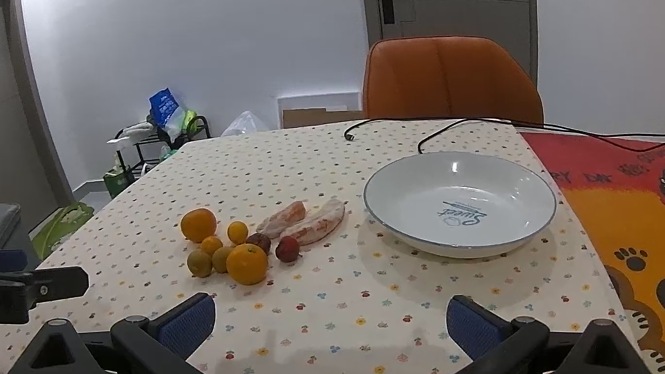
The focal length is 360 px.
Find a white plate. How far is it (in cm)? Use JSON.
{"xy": [449, 203], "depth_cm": 40.9}
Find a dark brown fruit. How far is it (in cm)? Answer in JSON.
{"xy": [287, 252], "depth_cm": 35.3}
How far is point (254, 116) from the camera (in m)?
1.903
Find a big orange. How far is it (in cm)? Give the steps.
Pixel: (247, 263)
Edges: (226, 264), (267, 264)
Apparent span = 267 − 226 = 41 px
True span ≈ 3.9 cm
Distance = focal length × true span ÷ apparent span = 360 × 3.9 ÷ 41 = 34.2 cm
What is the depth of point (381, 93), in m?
0.755
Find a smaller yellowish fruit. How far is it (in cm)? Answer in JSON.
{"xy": [212, 243], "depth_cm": 37.3}
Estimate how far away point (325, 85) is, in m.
1.881
